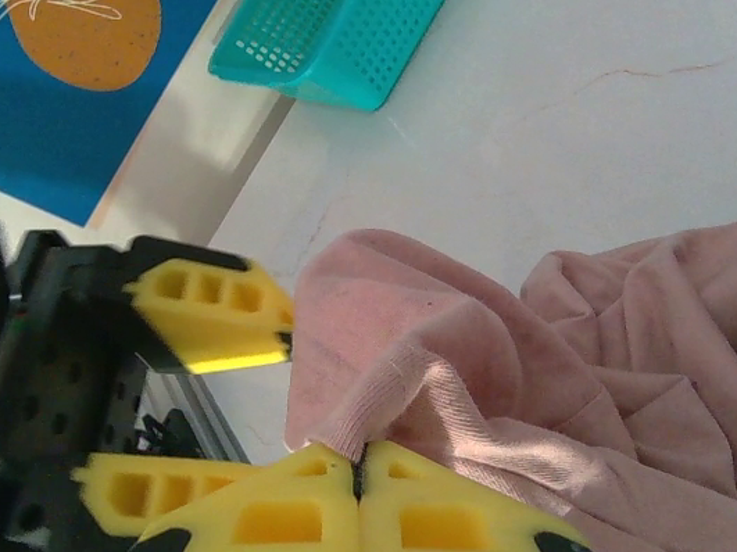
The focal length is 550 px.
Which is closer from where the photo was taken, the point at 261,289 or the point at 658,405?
the point at 261,289

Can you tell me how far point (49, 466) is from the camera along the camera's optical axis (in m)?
0.140

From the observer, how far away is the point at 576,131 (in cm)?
37.8

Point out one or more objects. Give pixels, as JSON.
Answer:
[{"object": "t-shirt", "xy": [537, 358]}]

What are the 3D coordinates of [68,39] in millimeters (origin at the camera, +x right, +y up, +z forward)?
(-329, 259, 583)

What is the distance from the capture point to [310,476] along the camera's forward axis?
0.078 metres

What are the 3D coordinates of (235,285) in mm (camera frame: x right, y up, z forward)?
(-44, -3, 180)

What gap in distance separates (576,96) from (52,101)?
21.52 inches

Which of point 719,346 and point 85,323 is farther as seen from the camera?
point 719,346

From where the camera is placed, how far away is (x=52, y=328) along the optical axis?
159mm

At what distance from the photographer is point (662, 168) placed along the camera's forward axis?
325 millimetres

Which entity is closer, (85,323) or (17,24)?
(85,323)

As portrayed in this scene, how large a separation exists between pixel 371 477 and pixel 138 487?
0.095 meters

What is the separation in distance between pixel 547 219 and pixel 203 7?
509 millimetres

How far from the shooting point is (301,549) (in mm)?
60

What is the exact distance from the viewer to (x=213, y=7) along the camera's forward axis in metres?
0.650

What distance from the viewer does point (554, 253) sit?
0.320 metres

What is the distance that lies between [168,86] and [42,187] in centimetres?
19.1
